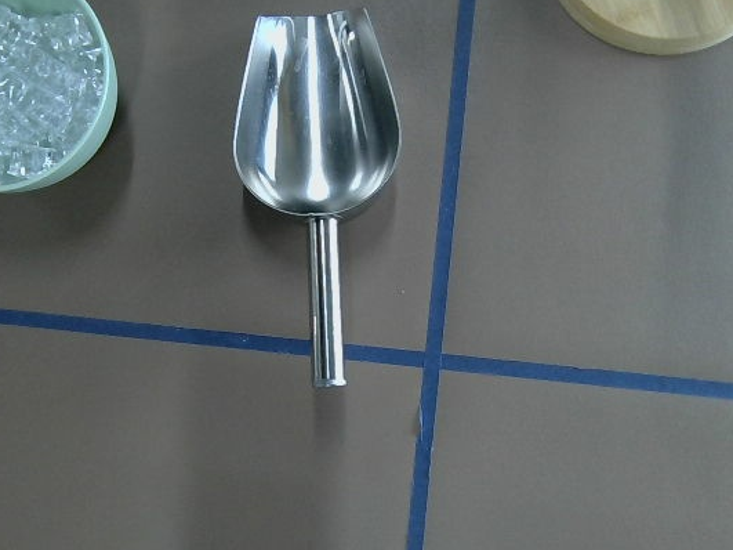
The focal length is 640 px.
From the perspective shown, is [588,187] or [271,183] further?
[588,187]

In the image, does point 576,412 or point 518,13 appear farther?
point 518,13

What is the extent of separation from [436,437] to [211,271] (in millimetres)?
175

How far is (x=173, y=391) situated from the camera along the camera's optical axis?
15.60 inches

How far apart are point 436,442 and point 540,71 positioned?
241 millimetres

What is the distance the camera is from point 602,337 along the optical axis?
394 mm

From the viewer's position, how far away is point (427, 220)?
1.323ft

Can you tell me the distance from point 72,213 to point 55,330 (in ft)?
0.252

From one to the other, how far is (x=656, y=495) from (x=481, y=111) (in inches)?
10.10

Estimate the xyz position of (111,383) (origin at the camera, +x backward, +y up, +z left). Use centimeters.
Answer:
(-39.8, -6.9, 16.2)

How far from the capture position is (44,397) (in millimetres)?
398

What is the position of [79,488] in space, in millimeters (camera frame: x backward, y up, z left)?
(-391, -135, 181)

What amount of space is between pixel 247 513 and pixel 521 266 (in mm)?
228

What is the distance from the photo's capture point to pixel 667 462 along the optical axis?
38.5 cm

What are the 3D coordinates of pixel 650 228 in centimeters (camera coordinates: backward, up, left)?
(-39.9, 2.8, -17.4)

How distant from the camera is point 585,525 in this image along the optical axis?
383 millimetres

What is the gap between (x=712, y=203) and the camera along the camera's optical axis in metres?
0.400

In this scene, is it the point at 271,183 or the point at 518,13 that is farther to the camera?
the point at 518,13

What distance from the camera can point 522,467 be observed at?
387mm

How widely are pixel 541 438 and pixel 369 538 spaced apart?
0.121 meters

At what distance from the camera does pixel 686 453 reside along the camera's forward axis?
0.386 m
